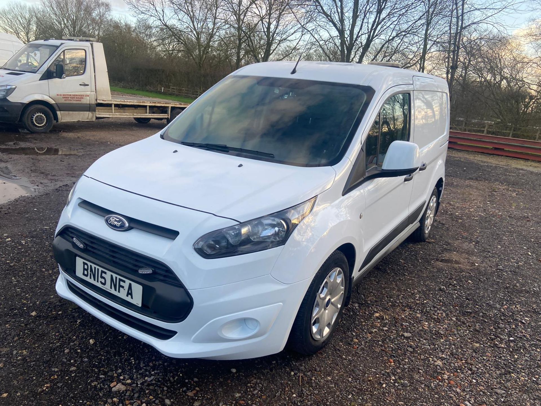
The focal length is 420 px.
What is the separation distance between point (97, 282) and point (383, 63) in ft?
12.8

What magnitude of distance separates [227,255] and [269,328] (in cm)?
50

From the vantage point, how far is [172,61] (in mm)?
33906

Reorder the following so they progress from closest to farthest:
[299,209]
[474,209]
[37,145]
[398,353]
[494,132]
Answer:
[299,209] → [398,353] → [474,209] → [37,145] → [494,132]

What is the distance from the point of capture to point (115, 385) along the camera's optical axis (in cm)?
245

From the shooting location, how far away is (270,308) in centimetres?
231

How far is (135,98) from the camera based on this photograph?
14.6 meters

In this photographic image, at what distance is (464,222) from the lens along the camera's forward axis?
6.47 metres

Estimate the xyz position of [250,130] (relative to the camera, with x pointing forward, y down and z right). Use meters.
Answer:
(3.33, -0.58, -0.16)

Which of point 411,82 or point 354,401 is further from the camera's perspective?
point 411,82

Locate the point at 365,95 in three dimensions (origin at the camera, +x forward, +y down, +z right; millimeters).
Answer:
(3307, -855, 757)

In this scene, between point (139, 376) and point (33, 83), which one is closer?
point (139, 376)

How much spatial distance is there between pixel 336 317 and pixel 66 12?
52715 millimetres

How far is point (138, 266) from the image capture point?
7.54 feet

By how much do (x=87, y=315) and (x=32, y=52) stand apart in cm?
1019

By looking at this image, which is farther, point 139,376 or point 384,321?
point 384,321

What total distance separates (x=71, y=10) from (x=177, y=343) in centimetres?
5290

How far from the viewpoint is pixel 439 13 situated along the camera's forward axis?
17422mm

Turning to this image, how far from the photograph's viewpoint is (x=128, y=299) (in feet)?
7.76

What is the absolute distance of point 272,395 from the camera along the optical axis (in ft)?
8.16

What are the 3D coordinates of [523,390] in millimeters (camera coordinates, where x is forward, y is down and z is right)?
(2738, 1229, 1664)

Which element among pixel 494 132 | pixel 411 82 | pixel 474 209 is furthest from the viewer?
pixel 494 132

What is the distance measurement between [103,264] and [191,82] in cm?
3327
